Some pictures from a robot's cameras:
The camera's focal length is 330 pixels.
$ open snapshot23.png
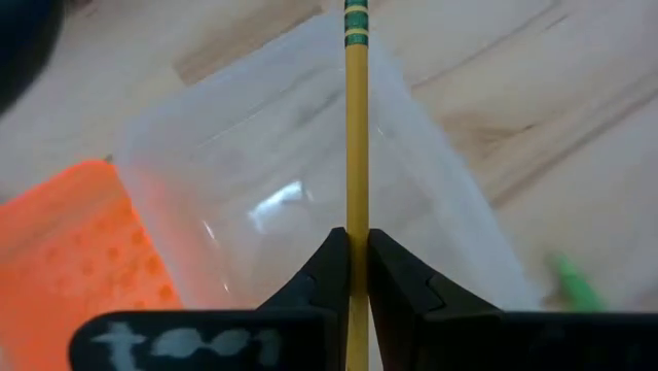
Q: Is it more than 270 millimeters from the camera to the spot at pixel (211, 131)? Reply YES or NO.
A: NO
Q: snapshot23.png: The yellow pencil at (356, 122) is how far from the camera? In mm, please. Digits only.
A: 98
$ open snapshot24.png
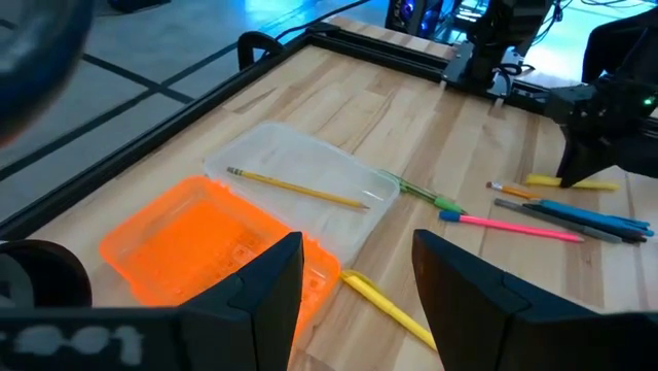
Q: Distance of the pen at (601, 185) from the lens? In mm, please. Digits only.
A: 477
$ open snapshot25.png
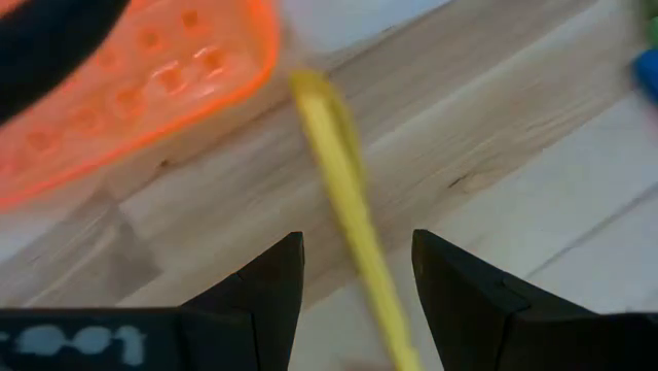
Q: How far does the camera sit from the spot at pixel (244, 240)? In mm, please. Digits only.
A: 135
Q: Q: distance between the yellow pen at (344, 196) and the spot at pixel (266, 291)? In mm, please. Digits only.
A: 71
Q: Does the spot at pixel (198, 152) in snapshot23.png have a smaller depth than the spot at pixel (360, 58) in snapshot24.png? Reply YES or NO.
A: YES
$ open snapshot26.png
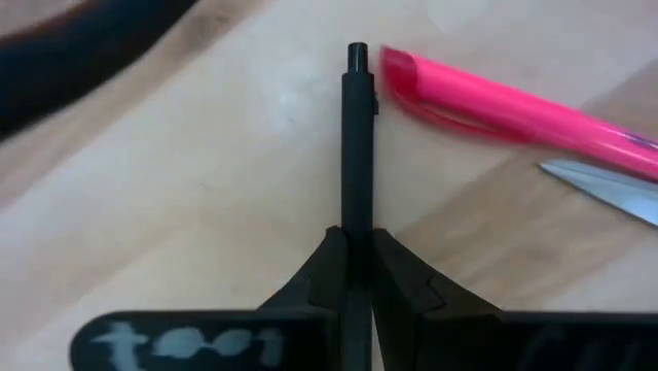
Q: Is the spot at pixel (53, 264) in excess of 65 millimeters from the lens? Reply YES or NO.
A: YES
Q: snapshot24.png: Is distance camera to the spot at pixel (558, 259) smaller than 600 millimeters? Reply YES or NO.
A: YES
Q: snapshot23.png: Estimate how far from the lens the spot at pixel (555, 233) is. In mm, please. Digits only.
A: 168
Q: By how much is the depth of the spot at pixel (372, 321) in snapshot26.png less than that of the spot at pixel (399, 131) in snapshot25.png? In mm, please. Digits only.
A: 34
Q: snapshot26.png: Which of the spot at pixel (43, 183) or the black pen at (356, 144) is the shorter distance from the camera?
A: black pen at (356, 144)
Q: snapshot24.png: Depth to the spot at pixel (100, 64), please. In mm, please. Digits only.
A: 2306
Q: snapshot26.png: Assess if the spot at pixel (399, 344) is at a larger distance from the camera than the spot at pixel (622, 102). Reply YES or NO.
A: NO
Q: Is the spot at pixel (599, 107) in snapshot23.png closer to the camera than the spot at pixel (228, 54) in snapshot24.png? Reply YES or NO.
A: YES
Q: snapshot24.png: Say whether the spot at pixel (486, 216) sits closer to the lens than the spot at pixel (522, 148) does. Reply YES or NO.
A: YES
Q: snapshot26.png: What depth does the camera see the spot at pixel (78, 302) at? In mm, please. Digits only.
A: 125
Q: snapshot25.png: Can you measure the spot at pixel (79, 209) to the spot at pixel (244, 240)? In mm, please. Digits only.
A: 63
